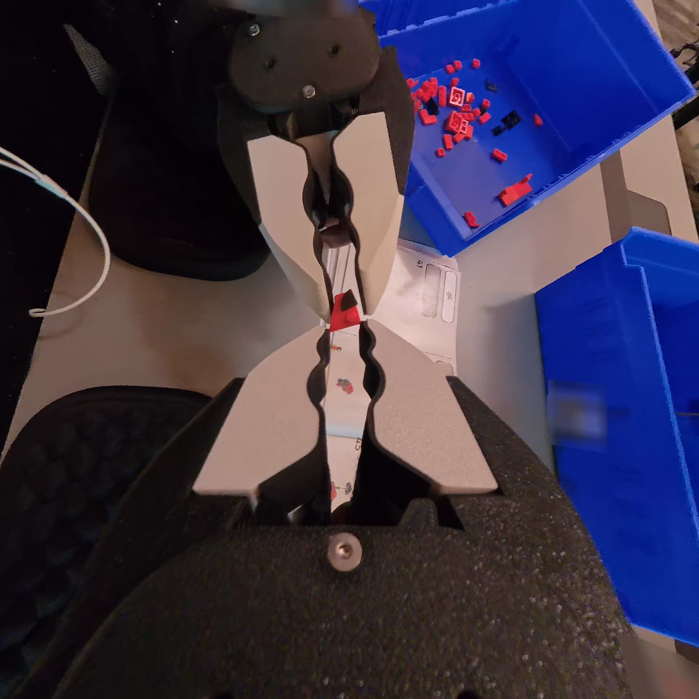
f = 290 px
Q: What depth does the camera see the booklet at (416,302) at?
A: 10.9 in.
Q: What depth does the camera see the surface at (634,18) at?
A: 11.4 in.
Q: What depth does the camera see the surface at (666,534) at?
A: 7.7 in.
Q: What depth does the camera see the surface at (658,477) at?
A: 8.0 in.
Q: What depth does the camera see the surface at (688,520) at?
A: 7.3 in.
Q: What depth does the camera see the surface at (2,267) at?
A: 6.6 in.
